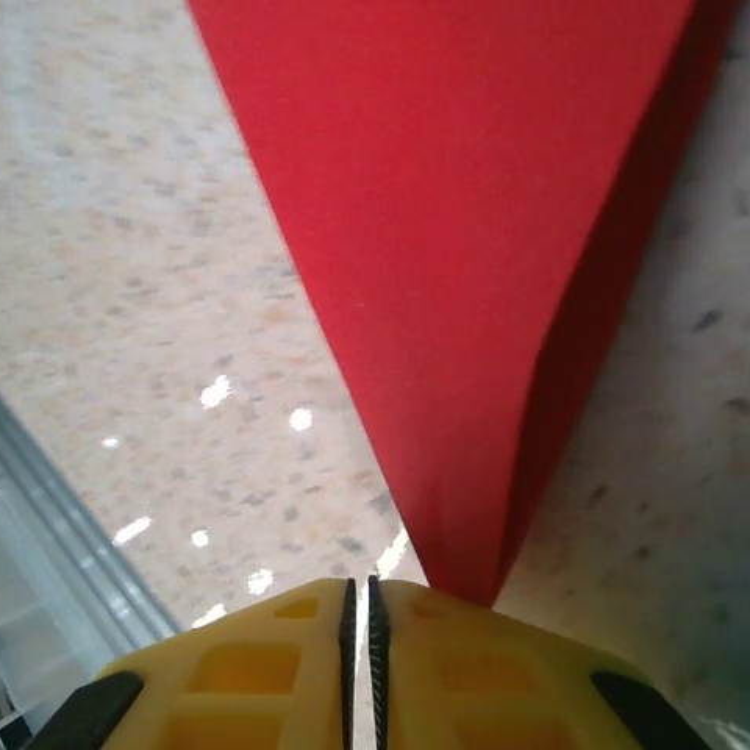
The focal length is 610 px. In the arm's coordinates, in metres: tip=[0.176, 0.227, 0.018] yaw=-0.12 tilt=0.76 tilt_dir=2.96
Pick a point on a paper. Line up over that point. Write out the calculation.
Paper: at (477, 235)
Where the gripper would land: (421, 562)
Gap right in the picture ≈ 0.010 m
Gap up in the picture ≈ 0.056 m
Picture right, in the arm's axes = (cos(yaw), sin(yaw)) = (cos(-0.12), sin(-0.12)) = (0.993, -0.120)
Picture up, in the arm's axes = (-sin(yaw), cos(yaw)) = (0.120, 0.993)
Move = gap right · picture right + gap up · picture up = 0.010 · (0.993, -0.120) + 0.056 · (0.120, 0.993) = (0.017, 0.054) m
Goal = tip + move = (0.176, 0.227) + (0.017, 0.054) = (0.193, 0.281) m
Distance to move = √(0.017² + 0.054²) = 0.057 m
Lined up already (within 0.02 m)? 0.057 ≥ 0.02, so no
